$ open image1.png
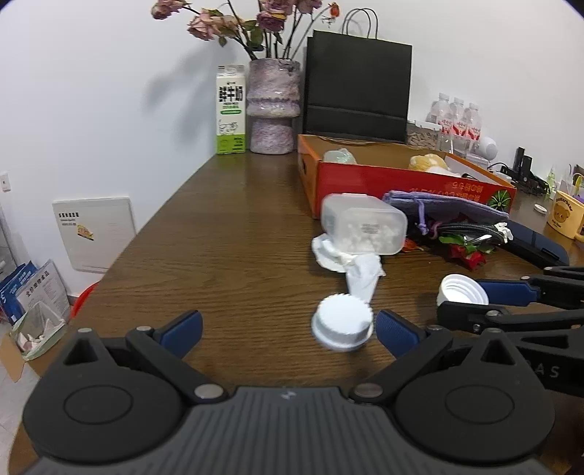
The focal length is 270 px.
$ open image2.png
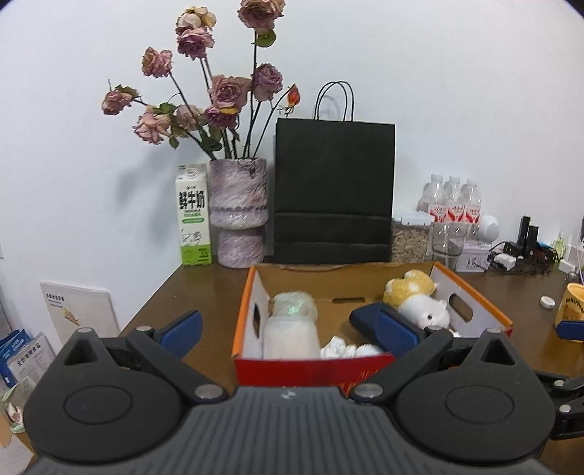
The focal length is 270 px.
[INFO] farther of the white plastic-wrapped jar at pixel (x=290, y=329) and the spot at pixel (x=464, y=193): spot at pixel (x=464, y=193)
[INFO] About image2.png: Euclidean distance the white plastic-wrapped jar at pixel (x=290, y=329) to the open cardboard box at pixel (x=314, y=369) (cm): 9.5
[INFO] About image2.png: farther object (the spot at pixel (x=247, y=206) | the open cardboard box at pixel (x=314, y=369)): spot at pixel (x=247, y=206)
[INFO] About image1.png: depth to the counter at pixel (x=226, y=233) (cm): 29.4
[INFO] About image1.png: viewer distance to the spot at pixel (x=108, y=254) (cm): 91.5
